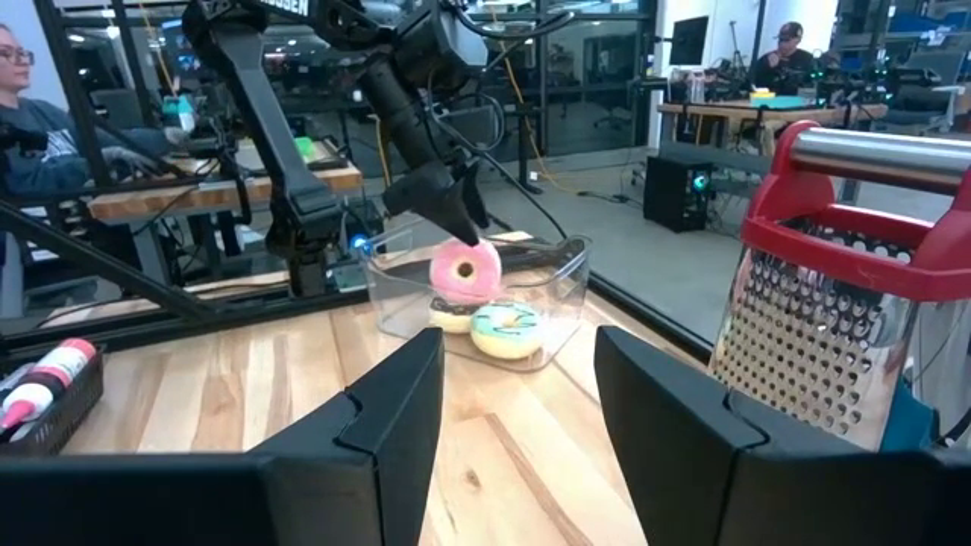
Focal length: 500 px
For the next grasp on the pink-iced donut, shift left or shift right? -> Horizontally, the pink-iced donut is offset from the gripper to the left.
How far forward of the tool tip is the pink-iced donut, along the tool axis? -> The forward offset of the pink-iced donut from the gripper's fingertips along the approach axis is 41.6 centimetres.
